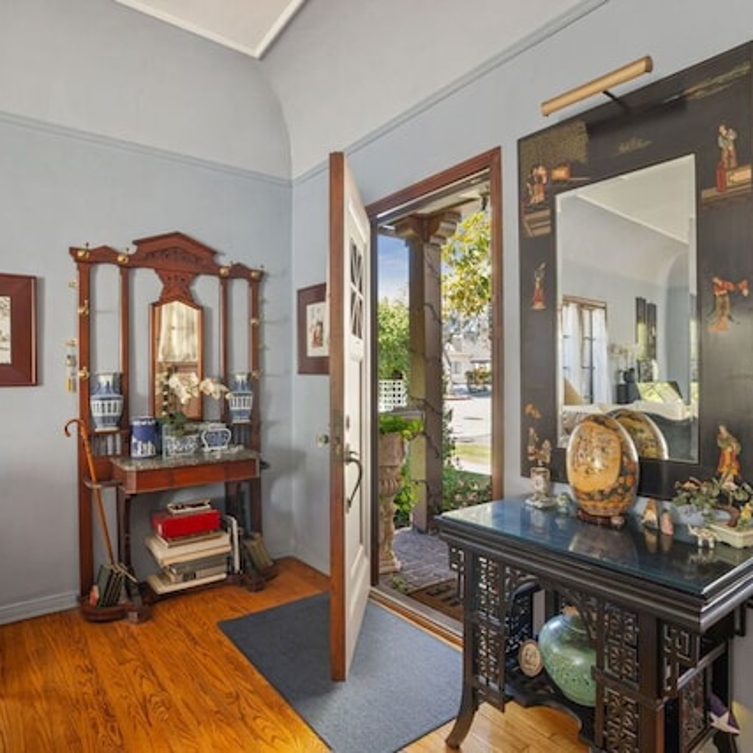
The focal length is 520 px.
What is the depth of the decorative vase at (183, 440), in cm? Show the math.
Opposite edges: (161, 440), (200, 440)
Actual span ~ 22.4 cm
Span in the image = 200 - 161 = 39 px
Depth = focal length * actual span / span in the image = 520 * 22.4 / 39 = 298.7 cm
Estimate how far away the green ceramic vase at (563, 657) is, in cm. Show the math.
Opposite edges: (553, 616), (588, 708)
Actual span ~ 30.3 cm
Span in the image = sqrt((588 - 553)**2 + (708 - 616)**2) = 98 px
Depth = focal length * actual span / span in the image = 520 * 30.3 / 98 = 160.8 cm
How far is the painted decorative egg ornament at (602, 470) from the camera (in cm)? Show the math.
Opposite edges: (602, 413), (602, 523)
Actual span ~ 35.2 cm
Span in the image = 523 - 413 = 110 px
Depth = focal length * actual span / span in the image = 520 * 35.2 / 110 = 166.4 cm
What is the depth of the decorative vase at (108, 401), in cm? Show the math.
Opposite edges: (106, 371), (106, 430)
Actual span ~ 33.0 cm
Span in the image = 430 - 371 = 59 px
Depth = focal length * actual span / span in the image = 520 * 33.0 / 59 = 290.8 cm
